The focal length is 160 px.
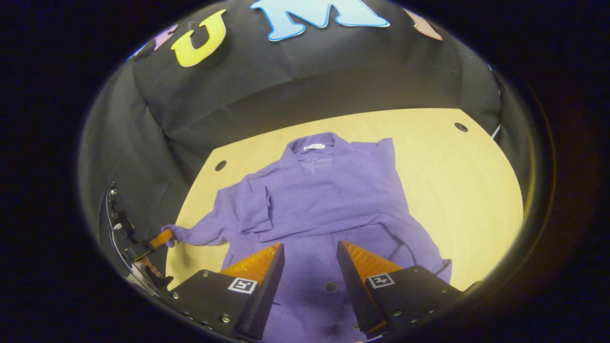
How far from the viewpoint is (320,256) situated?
0.681 ft

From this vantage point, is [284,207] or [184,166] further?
[184,166]

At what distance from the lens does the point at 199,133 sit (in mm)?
533

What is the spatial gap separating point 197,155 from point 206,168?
0.121 m

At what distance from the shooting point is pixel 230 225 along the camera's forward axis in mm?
299

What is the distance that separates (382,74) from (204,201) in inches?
28.94

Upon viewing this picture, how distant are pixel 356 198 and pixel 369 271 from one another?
0.604ft

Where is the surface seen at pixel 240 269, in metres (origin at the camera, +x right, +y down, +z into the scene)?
(-0.048, 0.078, 0.084)

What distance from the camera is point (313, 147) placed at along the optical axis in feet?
1.282

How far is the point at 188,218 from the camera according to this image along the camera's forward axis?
1.283 ft

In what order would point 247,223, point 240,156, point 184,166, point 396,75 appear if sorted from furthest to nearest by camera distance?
point 184,166 → point 240,156 → point 396,75 → point 247,223

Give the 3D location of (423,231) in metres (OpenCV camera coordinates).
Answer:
(0.183, 0.099, 0.171)

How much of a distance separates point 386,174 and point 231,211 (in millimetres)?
352

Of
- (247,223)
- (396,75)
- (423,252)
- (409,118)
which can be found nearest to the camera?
(423,252)

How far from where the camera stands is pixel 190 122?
48.0cm

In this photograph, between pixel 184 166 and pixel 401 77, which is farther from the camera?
pixel 184 166

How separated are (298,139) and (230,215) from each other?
0.279 meters

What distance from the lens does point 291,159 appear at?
1.221 ft

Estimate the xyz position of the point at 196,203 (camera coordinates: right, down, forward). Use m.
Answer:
(-0.384, 0.111, 0.431)

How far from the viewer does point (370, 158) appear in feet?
0.969

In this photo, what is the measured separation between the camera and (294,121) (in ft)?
1.743

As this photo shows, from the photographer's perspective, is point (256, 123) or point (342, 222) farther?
point (256, 123)

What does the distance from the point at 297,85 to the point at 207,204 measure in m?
0.514
